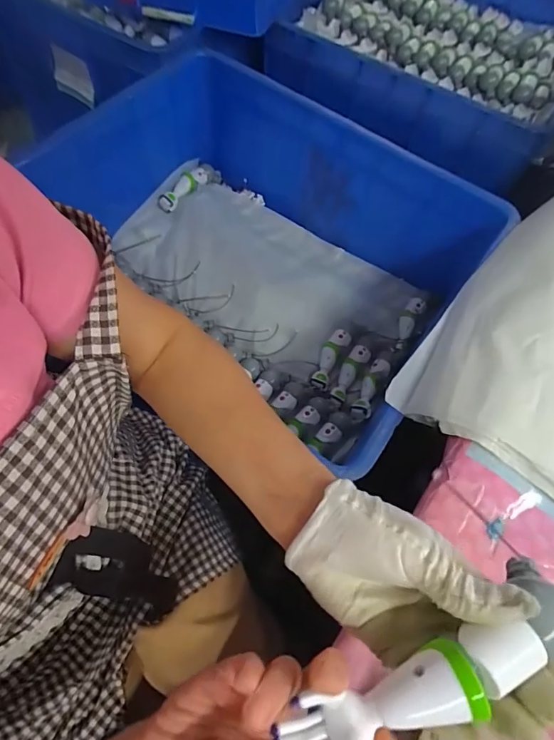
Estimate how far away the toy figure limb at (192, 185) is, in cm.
87.0
